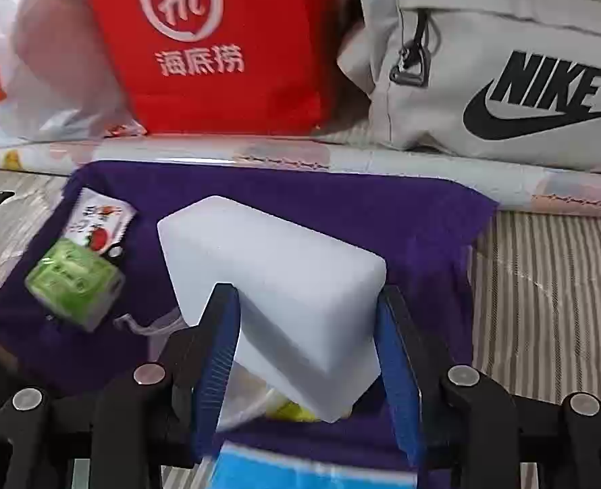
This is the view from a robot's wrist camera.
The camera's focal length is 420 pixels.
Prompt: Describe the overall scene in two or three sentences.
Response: A black gripper with blue pads is around a white block above a purple cloth on a striped surface. Small packets, one of them green, lie on the left of the cloth. Behind it are a red bag with Chinese writing, a grey Nike bag and a pale plastic bag.

Prompt: what depth is the white sponge block at (278, 277) at
In cm, please.
Response: roughly 11.5 centimetres

Prompt: Checking: how far is the towel at (298, 196) from my camera right now, in cm?
Response: roughly 31.7 centimetres

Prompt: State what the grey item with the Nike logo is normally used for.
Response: Carrying belongings

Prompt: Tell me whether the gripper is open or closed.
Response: The gripper is partly open, with its fingers on either side of a white block.

Prompt: how far away is the point at (416, 45) from the camera in this shot
In cm, please.
Response: roughly 29.1 centimetres

Prompt: From the viewpoint of this shot, is the paper roll at (366, 162) under 80 centimetres away? (Y/N)
Response: Y

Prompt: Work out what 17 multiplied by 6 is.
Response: 17 multiplied by 6 is 102.

